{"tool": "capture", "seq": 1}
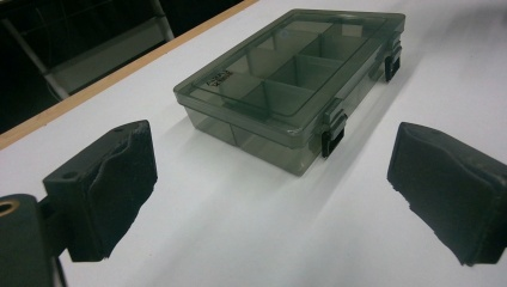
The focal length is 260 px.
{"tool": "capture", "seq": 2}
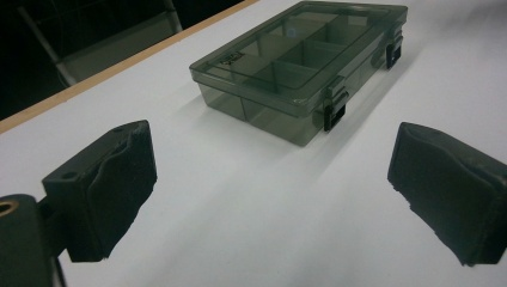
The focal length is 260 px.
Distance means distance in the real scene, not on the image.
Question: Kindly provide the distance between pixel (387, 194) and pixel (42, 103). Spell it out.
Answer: Four hundred ninety-two millimetres

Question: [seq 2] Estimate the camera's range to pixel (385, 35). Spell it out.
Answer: Two hundred forty-eight millimetres

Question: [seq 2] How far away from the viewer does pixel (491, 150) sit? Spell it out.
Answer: One hundred eighty millimetres

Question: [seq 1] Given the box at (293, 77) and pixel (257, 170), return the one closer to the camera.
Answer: Pixel (257, 170)

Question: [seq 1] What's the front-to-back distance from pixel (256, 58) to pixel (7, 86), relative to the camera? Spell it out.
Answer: One thousand twenty-four millimetres

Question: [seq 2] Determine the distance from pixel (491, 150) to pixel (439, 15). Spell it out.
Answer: Two hundred seventy millimetres

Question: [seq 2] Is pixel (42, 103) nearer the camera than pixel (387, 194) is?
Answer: No

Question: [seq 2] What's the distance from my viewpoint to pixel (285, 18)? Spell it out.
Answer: Three hundred twenty-four millimetres

